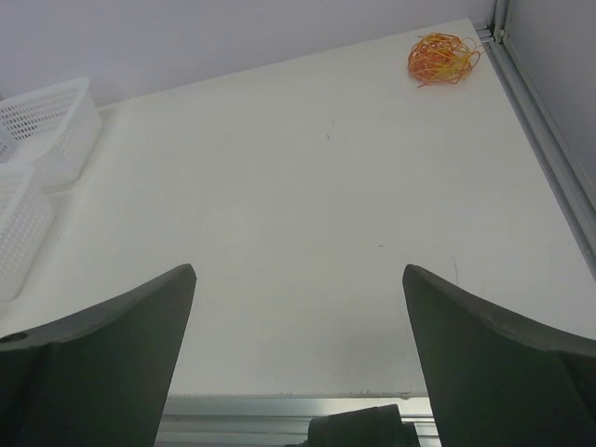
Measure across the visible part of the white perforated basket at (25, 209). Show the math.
True span ≈ 19.9 cm
Edges: (27, 164), (27, 274)
Span in pixels = 274 − 164 = 110 px
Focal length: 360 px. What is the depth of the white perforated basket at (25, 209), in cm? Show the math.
Depth = focal length × true span / span in pixels = 360 × 19.9 / 110 = 65.1 cm
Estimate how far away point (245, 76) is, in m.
0.83
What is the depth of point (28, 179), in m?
0.63
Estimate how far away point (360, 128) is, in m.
0.62
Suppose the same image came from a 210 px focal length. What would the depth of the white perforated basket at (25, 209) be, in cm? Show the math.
Depth = focal length × true span / span in pixels = 210 × 19.9 / 110 = 38.0 cm
